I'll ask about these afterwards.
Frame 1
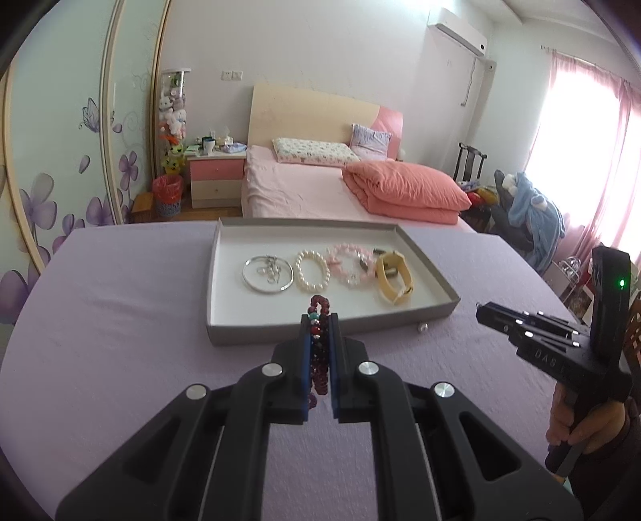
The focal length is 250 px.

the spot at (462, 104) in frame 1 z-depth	2.2 m
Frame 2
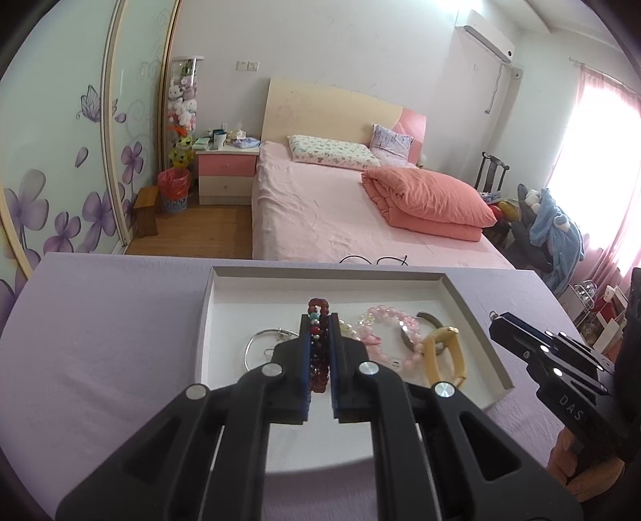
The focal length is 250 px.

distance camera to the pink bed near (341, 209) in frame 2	1.2 m
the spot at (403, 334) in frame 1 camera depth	0.3 m
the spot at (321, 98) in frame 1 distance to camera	1.8 m
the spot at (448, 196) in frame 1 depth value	1.3 m
